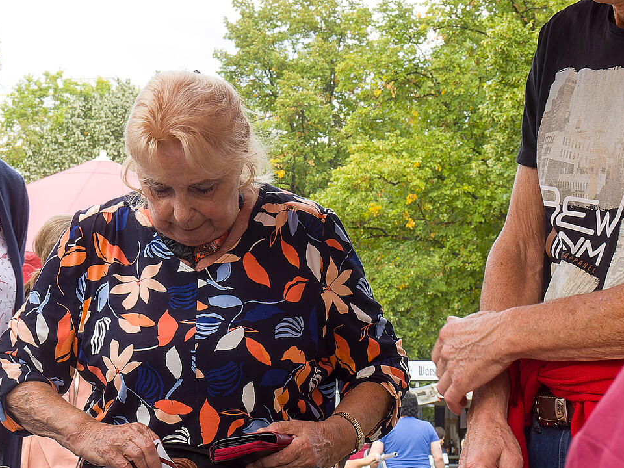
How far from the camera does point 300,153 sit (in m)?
31.0

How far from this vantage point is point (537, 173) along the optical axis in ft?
8.36

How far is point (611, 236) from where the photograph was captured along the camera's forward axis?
2.31 meters

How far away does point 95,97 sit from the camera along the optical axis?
1457 inches

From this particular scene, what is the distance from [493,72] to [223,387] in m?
18.7

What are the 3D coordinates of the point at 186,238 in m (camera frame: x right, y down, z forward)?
(-0.32, 0.01, 2.98)

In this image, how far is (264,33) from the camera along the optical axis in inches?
1399

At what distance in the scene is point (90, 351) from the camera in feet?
9.70

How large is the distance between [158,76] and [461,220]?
19.1 m

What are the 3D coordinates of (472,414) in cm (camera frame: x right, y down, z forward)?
(33, 37, 240)

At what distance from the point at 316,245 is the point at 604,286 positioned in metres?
0.98

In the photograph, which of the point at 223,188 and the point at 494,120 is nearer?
the point at 223,188

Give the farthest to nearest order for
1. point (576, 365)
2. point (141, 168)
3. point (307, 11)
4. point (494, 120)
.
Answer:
point (307, 11) > point (494, 120) > point (141, 168) > point (576, 365)

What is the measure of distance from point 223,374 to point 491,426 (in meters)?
0.77

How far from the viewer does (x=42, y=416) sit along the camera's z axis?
2909 mm

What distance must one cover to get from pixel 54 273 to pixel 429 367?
18.2 m

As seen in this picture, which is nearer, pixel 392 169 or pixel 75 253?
pixel 75 253

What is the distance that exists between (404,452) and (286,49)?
26.4m

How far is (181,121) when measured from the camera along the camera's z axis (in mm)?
2908

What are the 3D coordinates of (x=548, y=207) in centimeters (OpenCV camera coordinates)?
(49, -6, 248)

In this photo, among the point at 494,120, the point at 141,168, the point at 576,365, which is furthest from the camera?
the point at 494,120

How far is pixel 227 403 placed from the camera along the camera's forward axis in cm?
286

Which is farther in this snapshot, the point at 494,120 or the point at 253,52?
the point at 253,52
